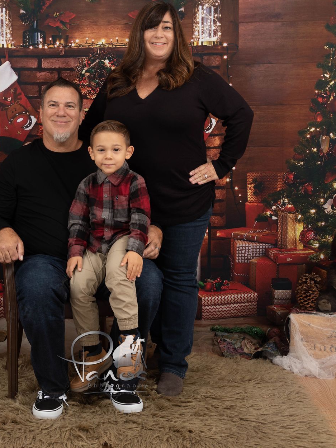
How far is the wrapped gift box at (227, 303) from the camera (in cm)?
304.9
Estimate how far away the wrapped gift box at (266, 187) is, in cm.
315.0
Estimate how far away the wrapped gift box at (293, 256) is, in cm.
300.6
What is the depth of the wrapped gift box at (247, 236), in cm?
313.9
